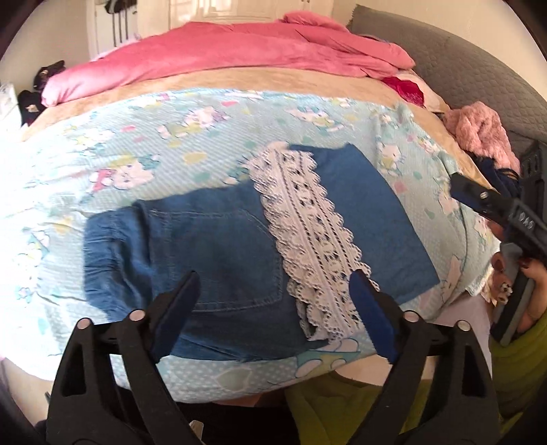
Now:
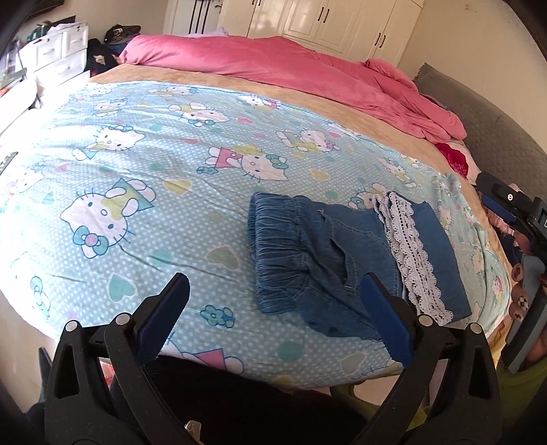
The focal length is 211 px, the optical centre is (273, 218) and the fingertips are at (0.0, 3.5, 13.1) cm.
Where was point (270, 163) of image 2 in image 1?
[141, 167]
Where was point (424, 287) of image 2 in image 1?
[330, 271]
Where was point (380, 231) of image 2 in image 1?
[253, 206]
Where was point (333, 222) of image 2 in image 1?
[173, 218]
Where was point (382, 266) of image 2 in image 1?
[254, 255]
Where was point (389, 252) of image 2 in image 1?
[265, 232]
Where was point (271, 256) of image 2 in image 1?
[89, 282]
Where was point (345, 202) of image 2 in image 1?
[220, 180]
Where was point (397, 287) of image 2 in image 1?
[280, 280]
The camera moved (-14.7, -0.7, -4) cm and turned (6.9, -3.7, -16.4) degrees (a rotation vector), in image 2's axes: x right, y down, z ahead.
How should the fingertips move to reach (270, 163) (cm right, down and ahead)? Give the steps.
Same point in image 1: (141, 167)
Lens distortion: too large to triangulate
Depth ≈ 31.7 cm
Right of the camera = (x - centre x) * depth / focal length = (270 - 273) * 31.7 / 211 = -0.5 cm
Down from the camera = (y - centre y) * depth / focal length = (163 - 218) * 31.7 / 211 = -8.3 cm
Offset = (right, down, depth) - fingertips = (-0.5, -8.3, 31.7) - (0.0, 3.5, 13.1) = (-0.5, -11.8, 18.6) cm
Is that point where the fingertips would close? no
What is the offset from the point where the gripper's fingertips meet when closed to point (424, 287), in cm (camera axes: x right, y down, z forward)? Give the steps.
Same point in image 1: (330, 271)
Lens distortion: too large to triangulate
Depth ≈ 20.1 cm
Right of the camera ≈ 18.7 cm
Down from the camera ≈ 8.6 cm
Offset = (right, down, depth) - fingertips = (18.7, 8.6, 20.1) - (0.0, 3.5, 13.1) = (18.7, 5.1, 7.0) cm
Is that point where the fingertips would close? no
